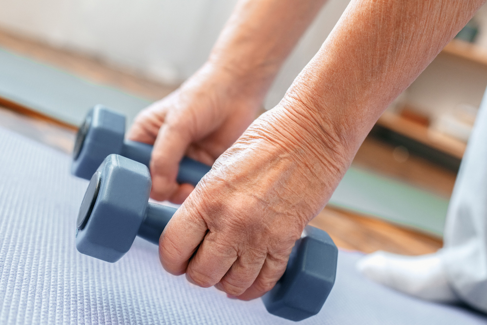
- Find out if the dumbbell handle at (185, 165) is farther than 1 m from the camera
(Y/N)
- N
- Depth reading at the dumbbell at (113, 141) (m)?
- The camera is 0.567 m from the dumbbell at (113, 141).
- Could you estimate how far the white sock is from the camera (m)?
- It's about 0.697 m away.
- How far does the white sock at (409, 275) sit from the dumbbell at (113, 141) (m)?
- The distance is about 0.348 m.
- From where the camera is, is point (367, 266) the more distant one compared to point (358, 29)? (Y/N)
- Y
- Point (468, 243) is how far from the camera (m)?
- It's about 0.665 m away.
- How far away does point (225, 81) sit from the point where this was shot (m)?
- The camera is 0.648 m from point (225, 81).
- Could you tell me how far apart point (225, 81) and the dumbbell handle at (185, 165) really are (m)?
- Roughly 0.100 m.
